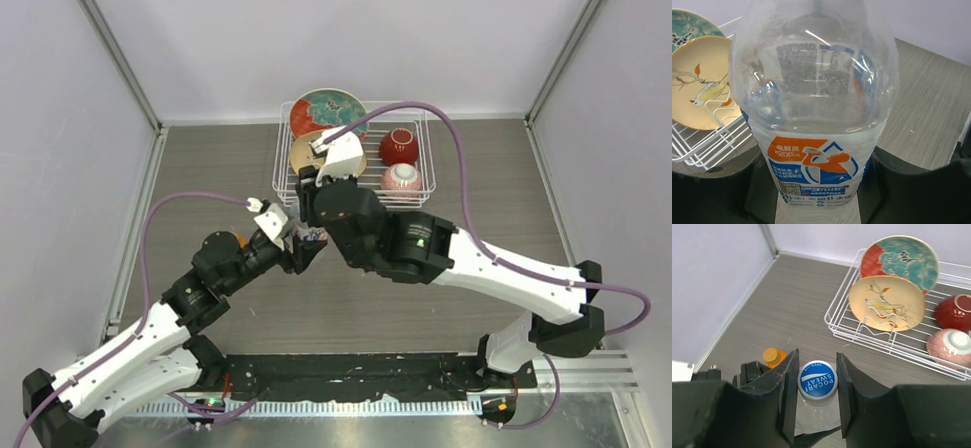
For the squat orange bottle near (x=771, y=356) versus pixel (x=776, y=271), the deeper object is pixel (x=776, y=271).
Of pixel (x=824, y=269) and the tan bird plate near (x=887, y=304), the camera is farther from pixel (x=824, y=269).
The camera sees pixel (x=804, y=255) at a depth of 0.79m.
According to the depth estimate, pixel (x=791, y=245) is 0.80m from the camera.
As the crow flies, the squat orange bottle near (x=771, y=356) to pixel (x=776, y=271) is 0.45m.
